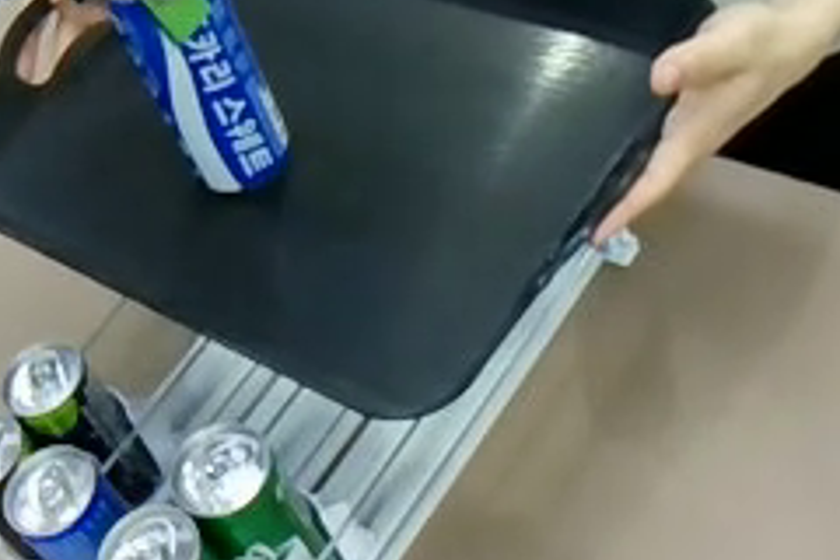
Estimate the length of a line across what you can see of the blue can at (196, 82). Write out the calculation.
Physical span ≈ 5.1 cm
Edge pixels: (154, 102), (252, 57)
Apparent span = √((252 − 154)² + (102 − 57)²) = 108 px
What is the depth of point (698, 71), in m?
0.559
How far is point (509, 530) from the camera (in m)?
0.694
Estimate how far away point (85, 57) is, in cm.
74.8
